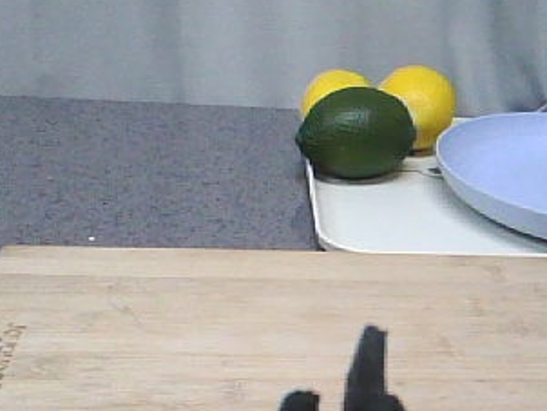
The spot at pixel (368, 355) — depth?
120 mm

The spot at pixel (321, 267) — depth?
506 mm

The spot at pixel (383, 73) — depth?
821 mm

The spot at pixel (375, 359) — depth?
119 mm

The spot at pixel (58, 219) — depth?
591 mm

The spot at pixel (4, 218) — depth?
591 mm

